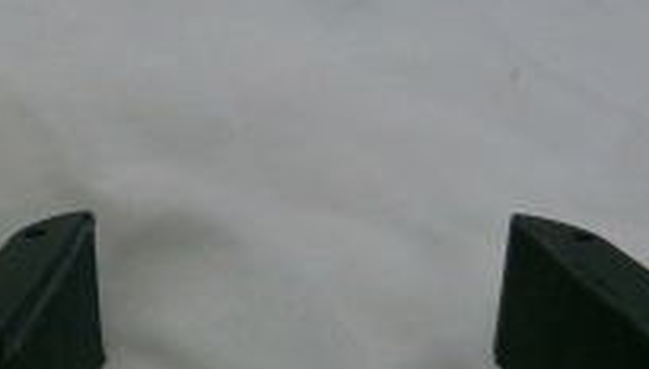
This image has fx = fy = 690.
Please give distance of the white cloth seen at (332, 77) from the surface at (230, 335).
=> The white cloth seen at (332, 77) and the surface at (230, 335) are 7.5 cm apart.
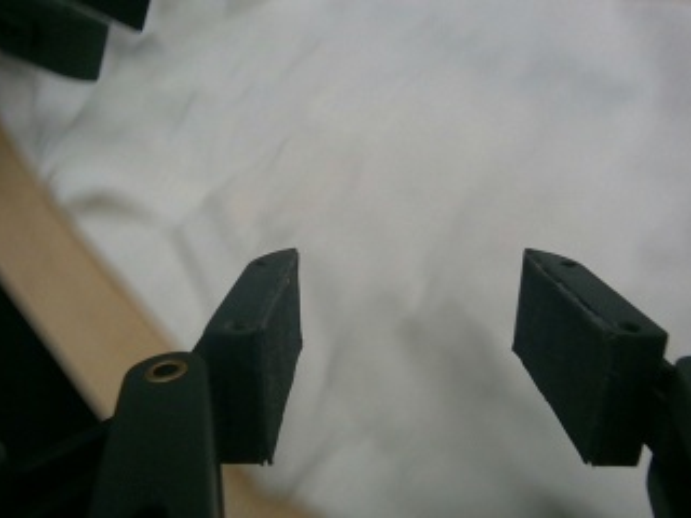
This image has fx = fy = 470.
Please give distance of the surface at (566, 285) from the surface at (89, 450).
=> The surface at (566, 285) and the surface at (89, 450) are 8.0 cm apart.
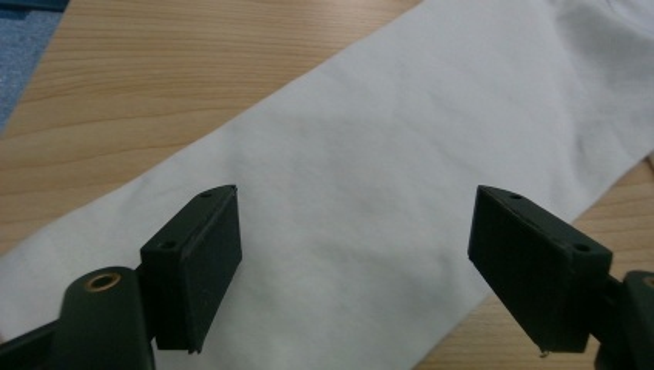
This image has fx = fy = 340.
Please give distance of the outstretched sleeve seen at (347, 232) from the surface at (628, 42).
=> The outstretched sleeve seen at (347, 232) and the surface at (628, 42) are 22.6 cm apart.
